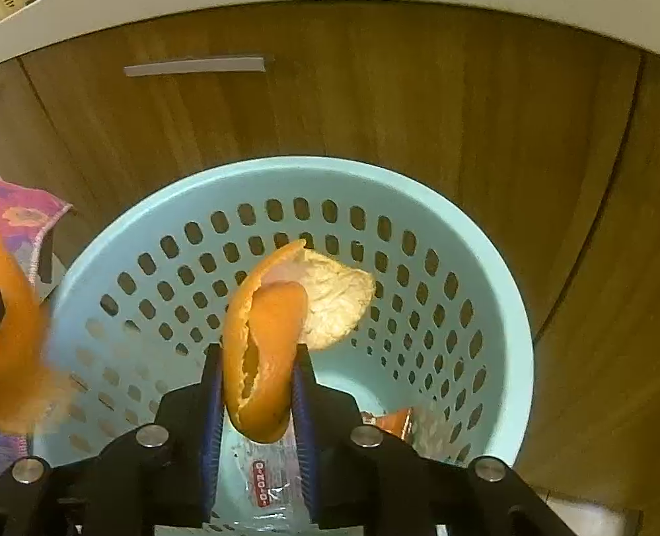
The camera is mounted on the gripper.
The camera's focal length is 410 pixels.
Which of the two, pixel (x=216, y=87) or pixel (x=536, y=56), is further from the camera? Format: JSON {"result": "pixel (x=216, y=87)"}
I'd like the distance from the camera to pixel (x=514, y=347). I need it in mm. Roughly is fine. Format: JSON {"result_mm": 168}
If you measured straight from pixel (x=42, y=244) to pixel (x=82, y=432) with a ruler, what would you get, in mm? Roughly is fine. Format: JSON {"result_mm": 118}
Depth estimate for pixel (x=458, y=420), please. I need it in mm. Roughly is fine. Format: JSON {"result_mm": 210}
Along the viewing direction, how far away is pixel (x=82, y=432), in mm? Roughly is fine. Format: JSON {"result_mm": 194}
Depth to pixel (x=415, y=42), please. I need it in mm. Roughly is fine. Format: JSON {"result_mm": 199}
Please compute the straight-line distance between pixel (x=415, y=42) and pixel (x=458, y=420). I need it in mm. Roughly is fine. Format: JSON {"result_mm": 209}
